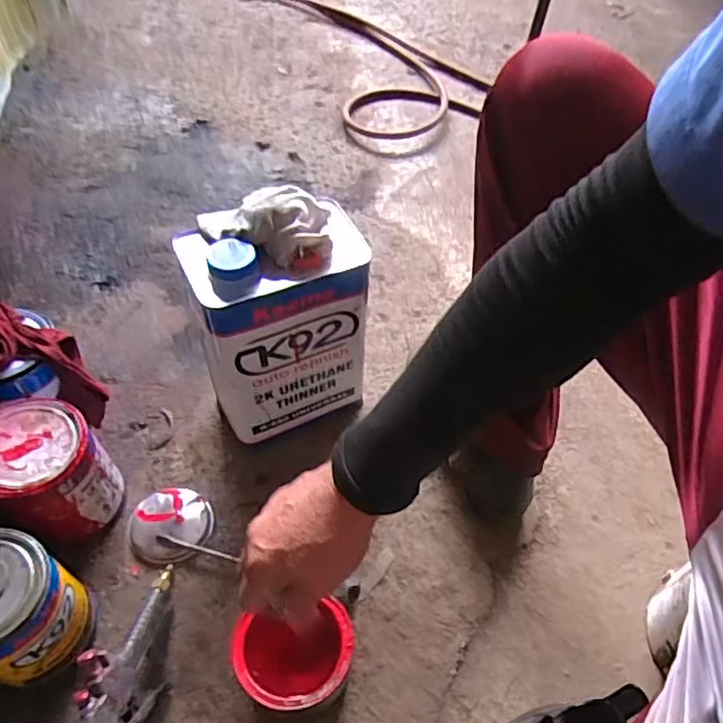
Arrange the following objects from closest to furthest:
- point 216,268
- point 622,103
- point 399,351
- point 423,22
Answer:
point 622,103 < point 216,268 < point 399,351 < point 423,22

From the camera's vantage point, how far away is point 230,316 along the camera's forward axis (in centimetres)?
55.6

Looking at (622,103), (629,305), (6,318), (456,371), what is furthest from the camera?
(6,318)

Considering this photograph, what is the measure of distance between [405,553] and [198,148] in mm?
825

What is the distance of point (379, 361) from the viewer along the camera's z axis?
2.744ft

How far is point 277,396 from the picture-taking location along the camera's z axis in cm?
67.0

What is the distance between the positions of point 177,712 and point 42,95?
1.133 m

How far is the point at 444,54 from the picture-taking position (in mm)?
1408

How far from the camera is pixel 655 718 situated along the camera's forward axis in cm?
26.8

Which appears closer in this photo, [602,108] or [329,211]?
[602,108]

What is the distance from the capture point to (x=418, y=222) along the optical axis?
3.400ft

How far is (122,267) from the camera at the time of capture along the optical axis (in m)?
0.932

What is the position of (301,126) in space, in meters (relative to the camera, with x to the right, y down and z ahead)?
(-0.108, -0.435, 1.189)

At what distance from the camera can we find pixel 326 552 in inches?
15.00

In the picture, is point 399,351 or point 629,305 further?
point 399,351

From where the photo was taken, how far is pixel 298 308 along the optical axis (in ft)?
1.915

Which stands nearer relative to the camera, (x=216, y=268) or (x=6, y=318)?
(x=216, y=268)

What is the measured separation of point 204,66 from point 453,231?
26.37 inches

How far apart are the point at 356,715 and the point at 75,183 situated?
91.4cm

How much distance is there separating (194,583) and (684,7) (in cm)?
170.7

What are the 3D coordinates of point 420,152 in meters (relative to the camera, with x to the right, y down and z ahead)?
(0.115, -0.386, 1.156)

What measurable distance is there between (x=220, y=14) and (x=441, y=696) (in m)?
1.461

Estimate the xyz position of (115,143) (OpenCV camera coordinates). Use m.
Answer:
(-0.420, -0.372, 1.125)
